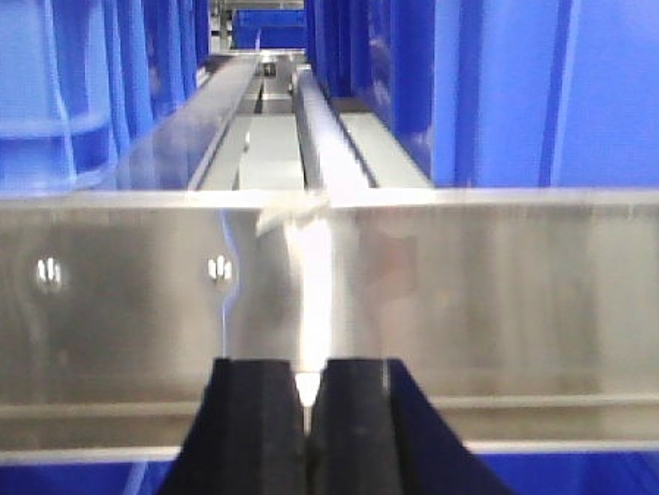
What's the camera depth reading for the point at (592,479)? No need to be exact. 92 centimeters
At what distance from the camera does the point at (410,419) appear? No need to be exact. 10 centimeters
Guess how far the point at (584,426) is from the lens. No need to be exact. 27 centimeters
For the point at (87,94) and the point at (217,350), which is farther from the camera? the point at (87,94)
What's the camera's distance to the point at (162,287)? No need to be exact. 24 centimeters
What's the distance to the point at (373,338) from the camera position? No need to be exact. 26 centimeters
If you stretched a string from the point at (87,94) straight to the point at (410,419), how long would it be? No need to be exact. 25 centimeters
